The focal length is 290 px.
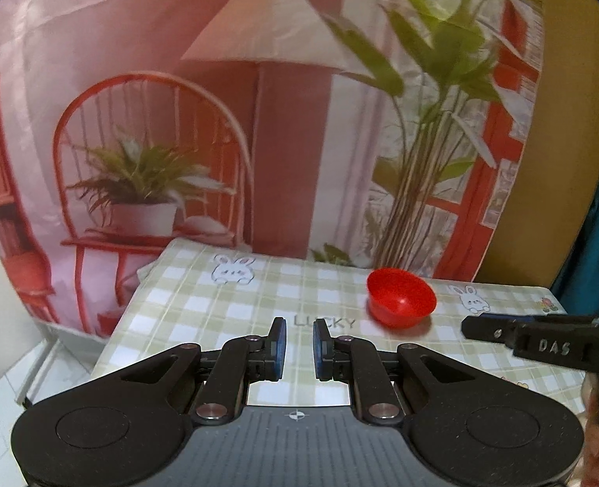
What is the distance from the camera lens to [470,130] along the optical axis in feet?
1.424

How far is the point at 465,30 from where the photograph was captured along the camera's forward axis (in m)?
0.331

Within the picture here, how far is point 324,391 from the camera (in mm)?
327

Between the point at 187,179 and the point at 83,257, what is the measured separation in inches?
14.39

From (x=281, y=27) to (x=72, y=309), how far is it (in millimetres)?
794

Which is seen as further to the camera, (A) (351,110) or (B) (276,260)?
(B) (276,260)

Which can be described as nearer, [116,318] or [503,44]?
[503,44]

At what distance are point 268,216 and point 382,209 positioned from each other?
217mm

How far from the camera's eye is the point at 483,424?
45 mm

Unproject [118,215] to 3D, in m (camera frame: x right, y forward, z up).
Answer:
(-0.380, 0.528, 0.063)

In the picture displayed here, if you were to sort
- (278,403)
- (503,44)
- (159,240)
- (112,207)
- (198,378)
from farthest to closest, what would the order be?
(159,240), (112,207), (503,44), (278,403), (198,378)

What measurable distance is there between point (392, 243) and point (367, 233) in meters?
0.062

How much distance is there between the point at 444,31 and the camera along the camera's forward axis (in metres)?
0.338

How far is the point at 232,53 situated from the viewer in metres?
0.363

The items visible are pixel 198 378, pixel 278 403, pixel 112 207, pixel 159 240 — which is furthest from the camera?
pixel 159 240

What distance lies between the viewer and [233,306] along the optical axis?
435mm

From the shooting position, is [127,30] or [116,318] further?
[116,318]

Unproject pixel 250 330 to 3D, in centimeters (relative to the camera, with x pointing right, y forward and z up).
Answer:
(-6.9, 39.9, -12.4)

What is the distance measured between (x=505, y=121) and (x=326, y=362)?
565 mm

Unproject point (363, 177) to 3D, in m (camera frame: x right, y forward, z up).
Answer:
(0.113, 0.502, 0.118)

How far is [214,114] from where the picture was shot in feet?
1.392

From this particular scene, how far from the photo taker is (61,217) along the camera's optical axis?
49.9cm

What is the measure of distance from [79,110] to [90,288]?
0.421 meters
